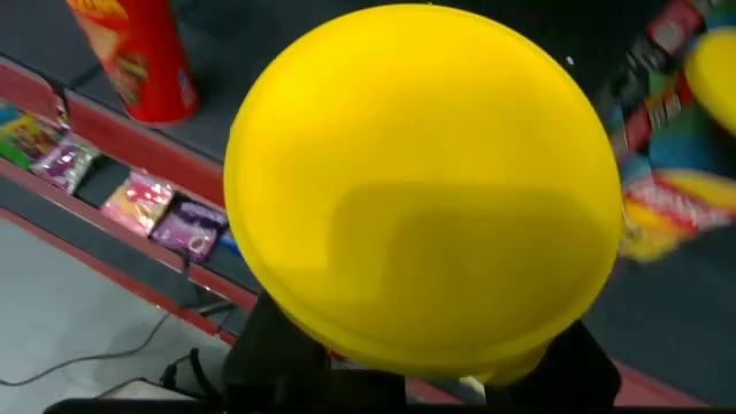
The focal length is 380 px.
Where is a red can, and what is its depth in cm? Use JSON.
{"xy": [129, 27], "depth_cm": 26.2}
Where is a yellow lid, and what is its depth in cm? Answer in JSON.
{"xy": [711, 59], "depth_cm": 14.8}
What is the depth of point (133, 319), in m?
1.108
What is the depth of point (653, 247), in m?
0.194
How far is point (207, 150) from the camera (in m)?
0.342
